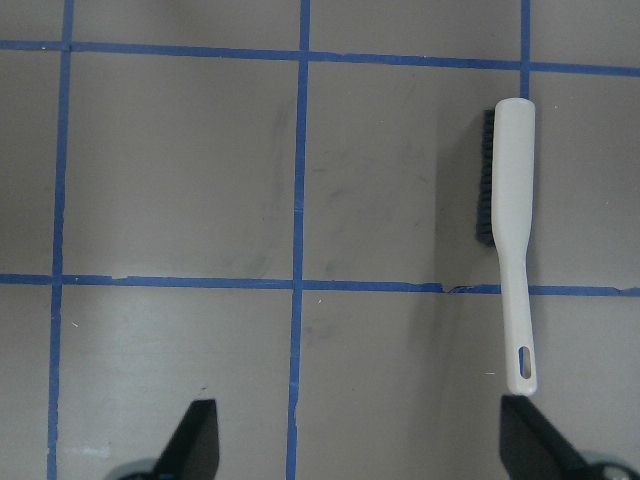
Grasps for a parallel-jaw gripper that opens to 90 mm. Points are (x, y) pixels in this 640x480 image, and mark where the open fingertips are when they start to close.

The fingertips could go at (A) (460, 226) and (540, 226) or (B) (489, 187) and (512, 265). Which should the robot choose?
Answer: A

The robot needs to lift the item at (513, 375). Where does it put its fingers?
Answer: [[463, 242], [538, 247]]

